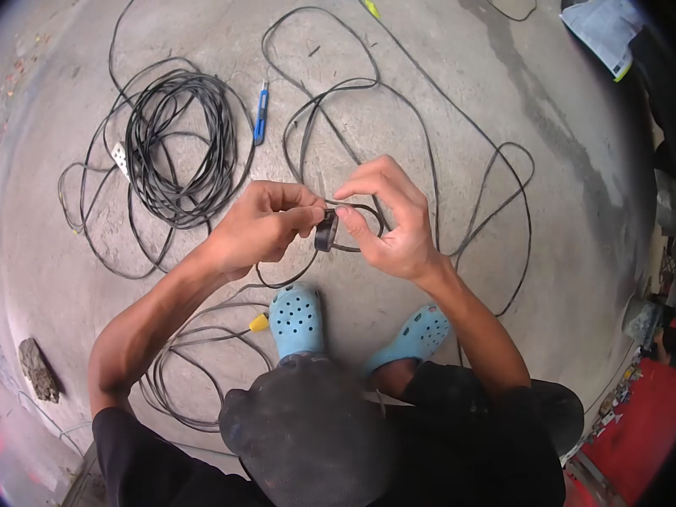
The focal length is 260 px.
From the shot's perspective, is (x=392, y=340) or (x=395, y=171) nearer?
(x=395, y=171)

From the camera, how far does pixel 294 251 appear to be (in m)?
0.55

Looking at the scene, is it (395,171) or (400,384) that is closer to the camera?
(395,171)

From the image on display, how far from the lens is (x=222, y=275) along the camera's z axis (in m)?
0.23

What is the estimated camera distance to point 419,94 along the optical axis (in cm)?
50.3

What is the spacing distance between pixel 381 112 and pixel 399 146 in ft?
0.28

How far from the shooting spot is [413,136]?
1.712 feet

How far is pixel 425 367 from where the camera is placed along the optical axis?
1.606ft

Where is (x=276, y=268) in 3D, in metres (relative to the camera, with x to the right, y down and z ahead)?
(-0.131, 0.031, 0.543)

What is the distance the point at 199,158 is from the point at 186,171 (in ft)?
0.13

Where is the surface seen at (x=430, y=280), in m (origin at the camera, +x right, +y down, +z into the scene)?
(0.101, 0.029, 0.272)

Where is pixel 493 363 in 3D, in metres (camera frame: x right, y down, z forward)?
(0.205, 0.139, 0.273)

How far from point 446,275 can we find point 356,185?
0.479ft

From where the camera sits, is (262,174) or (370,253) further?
(262,174)

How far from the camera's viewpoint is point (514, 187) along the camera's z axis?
57.0cm

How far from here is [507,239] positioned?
0.60m

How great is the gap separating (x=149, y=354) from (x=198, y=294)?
0.351 feet

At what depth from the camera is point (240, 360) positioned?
22.35 inches

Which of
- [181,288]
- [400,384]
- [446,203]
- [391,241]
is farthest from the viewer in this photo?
[446,203]

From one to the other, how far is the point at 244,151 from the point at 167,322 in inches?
15.15

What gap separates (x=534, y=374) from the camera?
2.356 feet

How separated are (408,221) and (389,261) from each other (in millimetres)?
49

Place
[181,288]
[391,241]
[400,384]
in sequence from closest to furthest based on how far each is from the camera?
[181,288] → [391,241] → [400,384]
